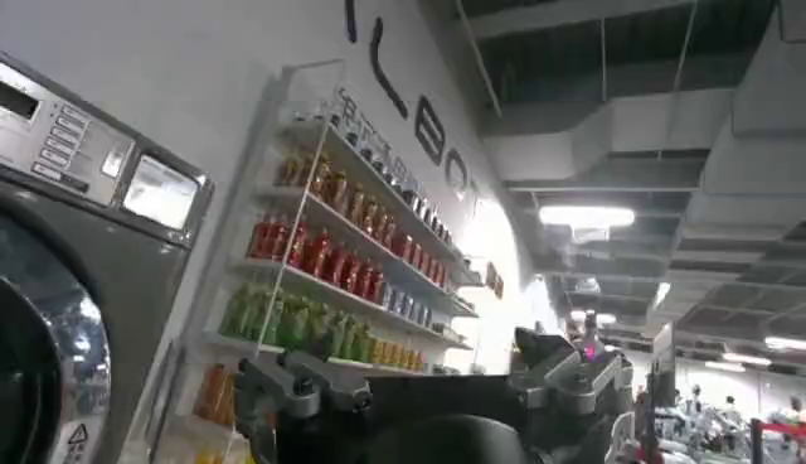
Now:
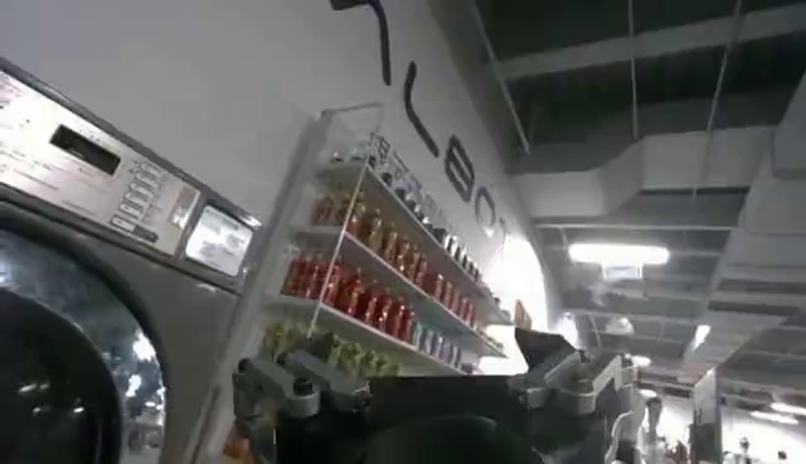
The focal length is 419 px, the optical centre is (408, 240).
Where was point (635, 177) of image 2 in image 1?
[603, 139]
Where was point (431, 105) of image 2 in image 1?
[399, 64]
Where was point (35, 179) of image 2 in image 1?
out of view
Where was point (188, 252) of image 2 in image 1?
[125, 204]
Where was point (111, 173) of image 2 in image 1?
[28, 117]
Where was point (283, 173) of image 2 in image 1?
[244, 133]
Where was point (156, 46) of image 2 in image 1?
out of view
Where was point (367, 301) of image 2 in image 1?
[334, 263]
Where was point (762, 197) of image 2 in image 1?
[721, 158]
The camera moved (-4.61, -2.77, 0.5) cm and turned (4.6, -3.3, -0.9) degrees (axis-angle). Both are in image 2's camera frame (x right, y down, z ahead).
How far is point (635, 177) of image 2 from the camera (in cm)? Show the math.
Same point in image 1: (603, 139)
Lens distortion: small
Without the rotation = (603, 139) rotated by (-4.6, 3.3, 0.9) degrees = (631, 175)
Disparity in x = 631 - 635 = -4 px, too small to triangulate
Depth by eye ~ 514.9 cm
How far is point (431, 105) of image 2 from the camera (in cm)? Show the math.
Same point in image 1: (399, 64)
Lens distortion: small
Without the rotation = (399, 64) rotated by (-4.6, 3.3, 0.9) degrees = (425, 102)
Disparity in x = 425 - 431 = -6 px, too small to triangulate
Depth by eye ~ 323.0 cm
